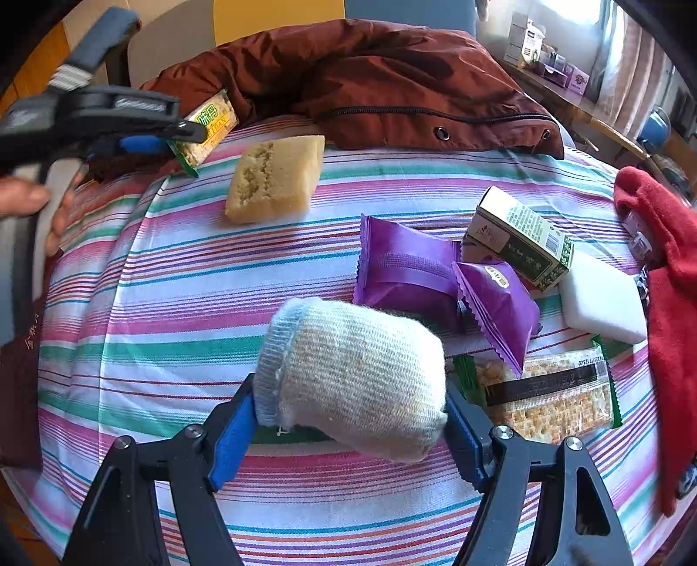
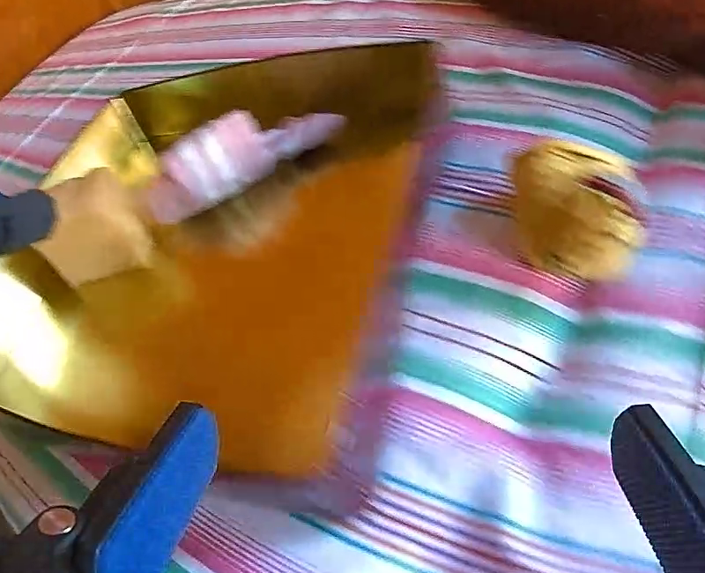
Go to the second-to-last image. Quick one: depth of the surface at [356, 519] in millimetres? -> About 92 mm.
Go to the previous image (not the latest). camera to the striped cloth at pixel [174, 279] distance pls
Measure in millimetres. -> Looks like 152 mm.
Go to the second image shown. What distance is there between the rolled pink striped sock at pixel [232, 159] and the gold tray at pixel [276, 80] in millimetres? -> roughly 85 mm
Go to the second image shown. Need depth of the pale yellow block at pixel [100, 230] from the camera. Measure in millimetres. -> I'd estimate 312 mm.
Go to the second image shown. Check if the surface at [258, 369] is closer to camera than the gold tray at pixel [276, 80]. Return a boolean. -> True
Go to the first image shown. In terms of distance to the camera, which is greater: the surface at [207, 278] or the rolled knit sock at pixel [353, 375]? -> The surface at [207, 278] lies farther out.
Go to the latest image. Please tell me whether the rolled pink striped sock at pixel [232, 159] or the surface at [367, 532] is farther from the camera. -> My answer is the rolled pink striped sock at pixel [232, 159].
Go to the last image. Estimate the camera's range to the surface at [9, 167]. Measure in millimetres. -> Roughly 509 mm.
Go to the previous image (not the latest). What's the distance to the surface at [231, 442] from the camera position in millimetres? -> It's 71 mm away.
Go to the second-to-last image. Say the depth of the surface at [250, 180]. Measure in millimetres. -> Roughly 154 mm.
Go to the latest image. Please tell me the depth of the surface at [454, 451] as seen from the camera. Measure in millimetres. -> Roughly 208 mm from the viewpoint.
